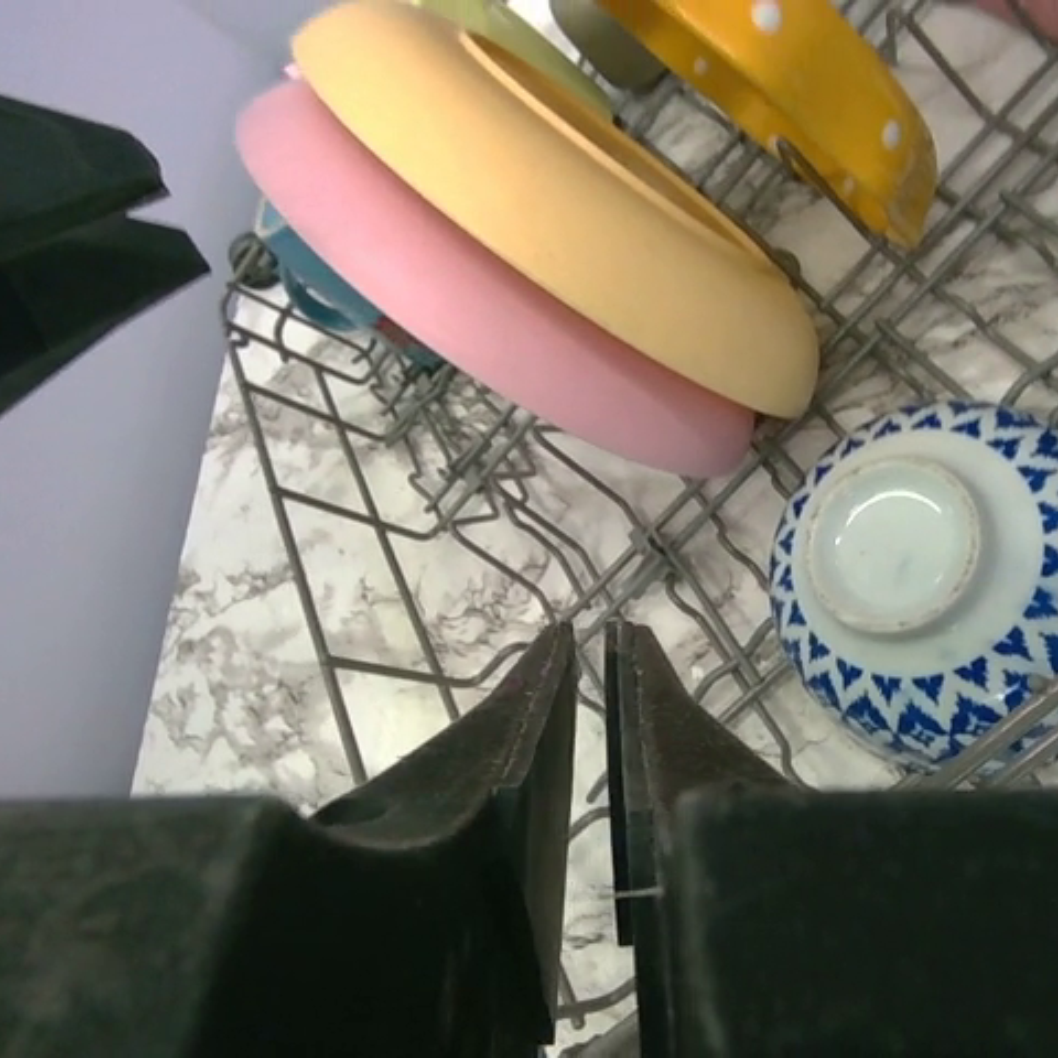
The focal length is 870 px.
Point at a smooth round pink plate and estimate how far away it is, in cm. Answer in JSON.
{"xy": [444, 287], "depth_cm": 21.1}
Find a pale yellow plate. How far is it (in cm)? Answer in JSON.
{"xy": [523, 164], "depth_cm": 20.6}
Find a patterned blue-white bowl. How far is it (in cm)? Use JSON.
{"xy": [964, 545], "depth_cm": 21.7}
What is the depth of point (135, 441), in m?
0.687
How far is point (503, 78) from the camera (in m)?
0.227
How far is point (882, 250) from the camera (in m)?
0.324
